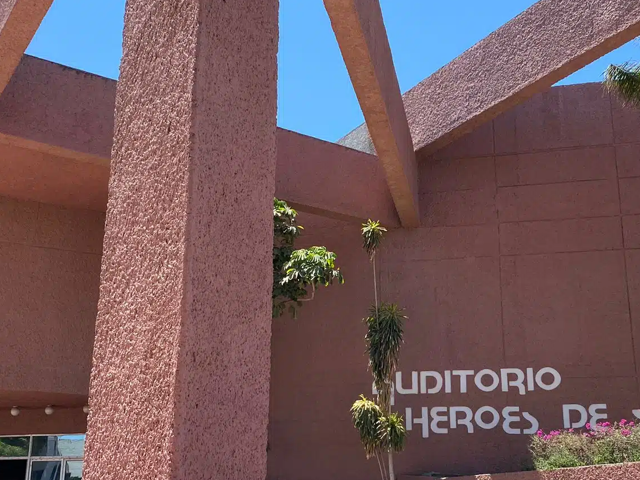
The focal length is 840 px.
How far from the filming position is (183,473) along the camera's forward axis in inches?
179

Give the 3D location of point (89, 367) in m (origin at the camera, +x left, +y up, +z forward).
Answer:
(4.57, -2.54, 16.95)

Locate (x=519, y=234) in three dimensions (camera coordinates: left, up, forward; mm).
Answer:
(-4087, 104, 16917)

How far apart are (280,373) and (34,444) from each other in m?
6.14

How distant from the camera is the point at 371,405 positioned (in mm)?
14926

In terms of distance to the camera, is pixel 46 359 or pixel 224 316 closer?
pixel 224 316

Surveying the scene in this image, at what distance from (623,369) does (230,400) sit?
12.4m

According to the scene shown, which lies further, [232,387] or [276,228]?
[276,228]

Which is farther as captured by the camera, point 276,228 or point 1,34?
point 276,228

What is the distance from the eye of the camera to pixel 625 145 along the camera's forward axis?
55.0 ft

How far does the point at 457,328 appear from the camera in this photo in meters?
16.8

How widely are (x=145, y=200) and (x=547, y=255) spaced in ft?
41.3

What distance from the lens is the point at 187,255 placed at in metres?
4.84

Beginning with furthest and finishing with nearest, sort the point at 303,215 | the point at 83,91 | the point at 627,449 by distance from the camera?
the point at 303,215 > the point at 83,91 > the point at 627,449

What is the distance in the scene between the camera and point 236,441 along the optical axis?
503cm

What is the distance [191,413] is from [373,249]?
11.8m

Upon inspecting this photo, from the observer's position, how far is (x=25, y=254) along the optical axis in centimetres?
1706

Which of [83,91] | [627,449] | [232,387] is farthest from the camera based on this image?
[83,91]

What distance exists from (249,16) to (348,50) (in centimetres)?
717

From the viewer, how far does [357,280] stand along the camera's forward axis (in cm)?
1797

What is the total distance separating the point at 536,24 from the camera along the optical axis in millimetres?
15173

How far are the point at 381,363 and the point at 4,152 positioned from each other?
7.77 meters

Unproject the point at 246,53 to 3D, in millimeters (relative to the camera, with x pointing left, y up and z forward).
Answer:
(486, 1251, 5694)
